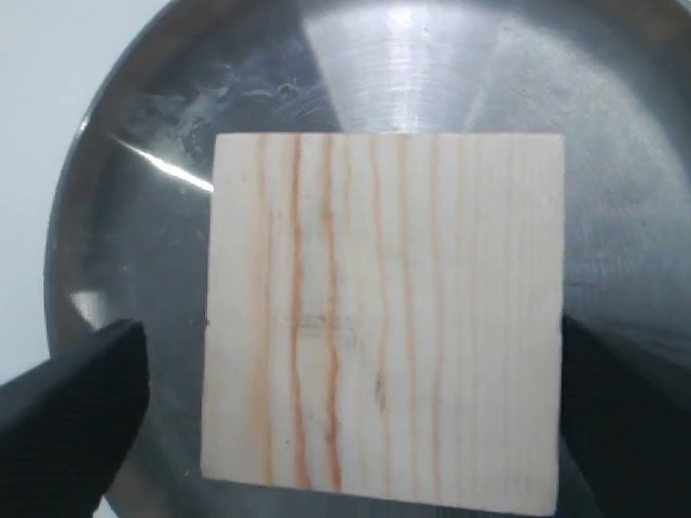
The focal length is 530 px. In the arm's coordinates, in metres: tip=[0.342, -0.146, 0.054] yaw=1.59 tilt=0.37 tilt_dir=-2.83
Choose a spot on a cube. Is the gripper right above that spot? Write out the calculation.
Cube: pixel (389, 303)
Spot straight below the gripper: (351, 376)
Gap right in the image ≈ 0.008 m
Gap up in the image ≈ 0.017 m
Image right, in the arm's axes = (cos(yaw), sin(yaw)) = (cos(1.59), sin(1.59)) = (-0.019, 1.000)
Image up, in the arm's axes = (-sin(yaw), cos(yaw)) = (-1.000, -0.019)
Move = gap right · image right + gap up · image up = 0.008 · (-0.019, 1.000) + 0.017 · (-1.000, -0.019) = (-0.017, 0.008) m
Target = tip + move = (0.342, -0.146) + (-0.017, 0.008) = (0.325, -0.138) m
Distance to move = √((-0.017)² + 0.008²) = 0.019 m
Lined up (within 0.02 m)? 0.019 < 0.02, so yes
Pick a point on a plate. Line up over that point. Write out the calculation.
Plate: pixel (432, 65)
Spot straight below the gripper: (351, 376)
Gap right in the image ≈ 0.022 m
Gap up in the image ≈ 0.093 m
Image right, in the arm's axes = (cos(yaw), sin(yaw)) = (cos(1.59), sin(1.59)) = (-0.019, 1.000)
Image up, in the arm's axes = (-sin(yaw), cos(yaw)) = (-1.000, -0.019)
Move = gap right · image right + gap up · image up = 0.022 · (-0.019, 1.000) + 0.093 · (-1.000, -0.019) = (-0.093, 0.020) m
Target = tip + move = (0.342, -0.146) + (-0.093, 0.020) = (0.249, -0.126) m
Distance to move = √((-0.093)² + 0.020²) = 0.095 m
Already lined up (within 0.02 m)? 0.095 ≥ 0.02, so no
